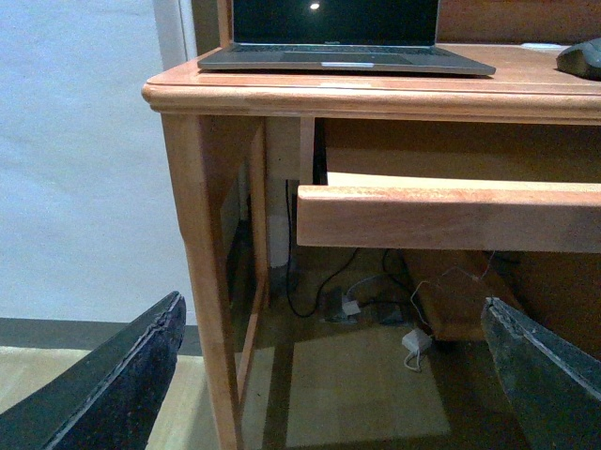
Q1. Find the distance between the plug @ x=413, y=340 and the camera.
A1. 97.8cm

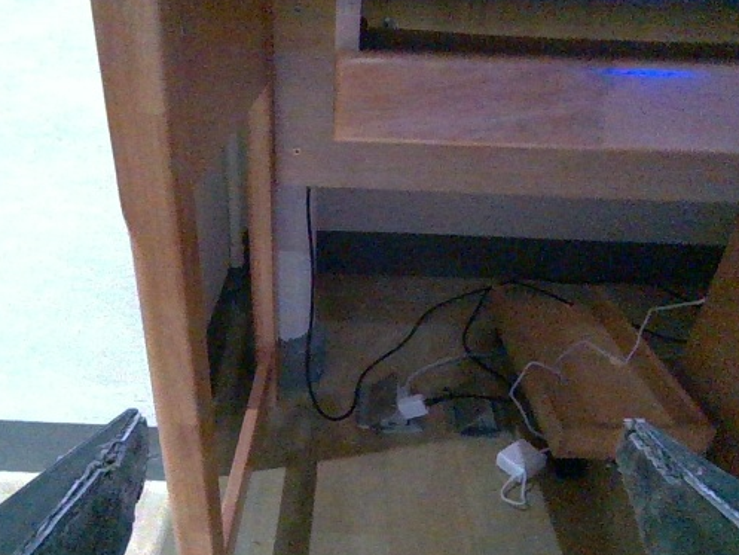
Q2. Find the distance between the spot at x=272, y=299 and the camera.
A2. 93.1cm

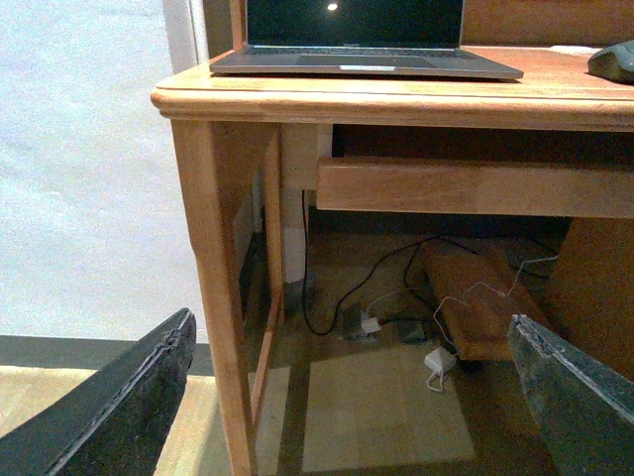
Q3. Find the distance between the spot at x=384, y=329 and the camera.
A3. 108.2cm

